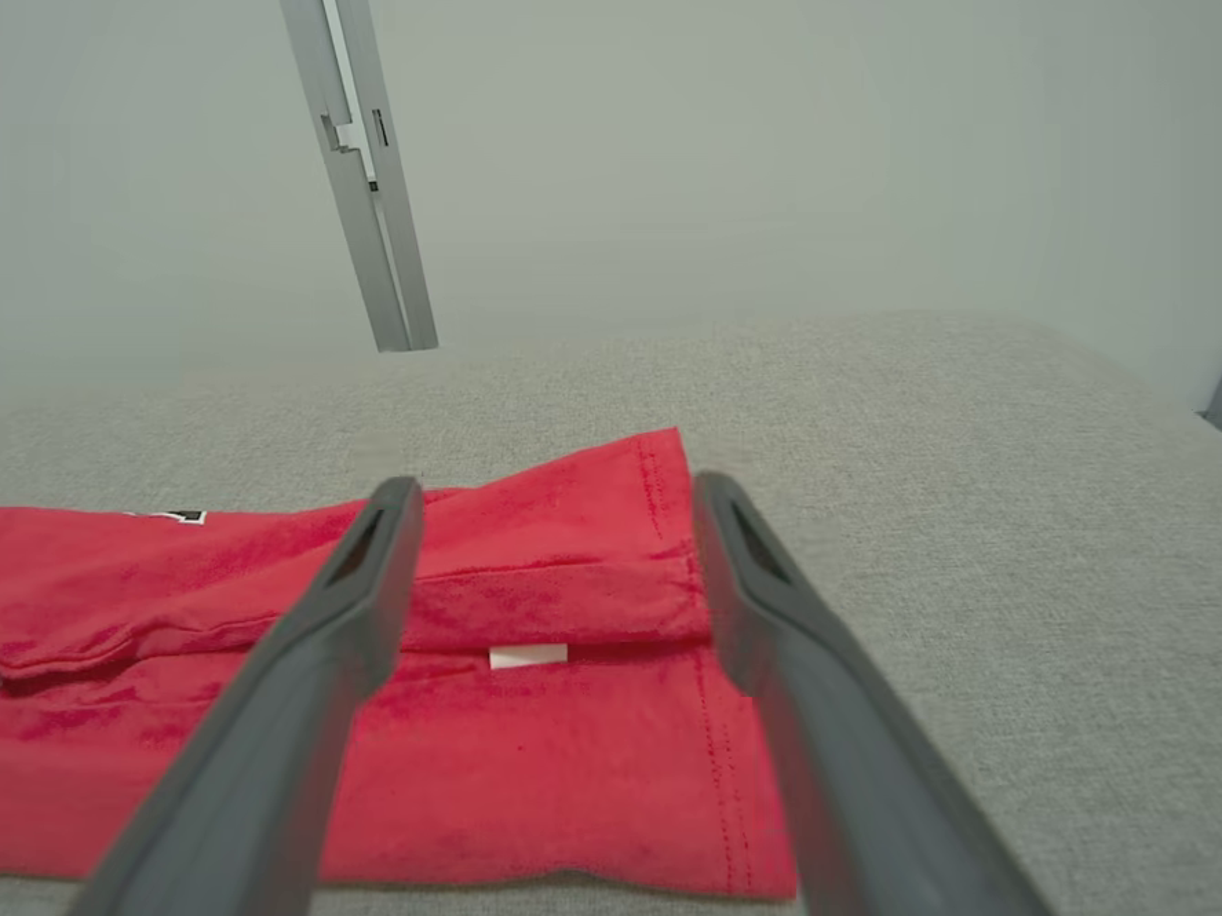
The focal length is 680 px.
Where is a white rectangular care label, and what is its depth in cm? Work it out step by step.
Position in the image: (522, 654)
Opposite edges: (489, 658), (566, 652)
Apparent size = sqrt((566 - 489)^2 + (658 - 652)^2) = 77 px
True size: about 2.6 cm
Depth = focal length * true size / apparent size = 680 * 2.6 / 77 = 23.0 cm
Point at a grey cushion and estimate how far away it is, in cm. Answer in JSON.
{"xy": [1134, 627], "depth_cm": 22.9}
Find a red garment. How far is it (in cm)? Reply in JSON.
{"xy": [577, 765], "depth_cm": 19.7}
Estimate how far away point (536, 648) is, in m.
0.23
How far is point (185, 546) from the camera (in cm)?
28.1
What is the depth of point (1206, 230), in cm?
69.1
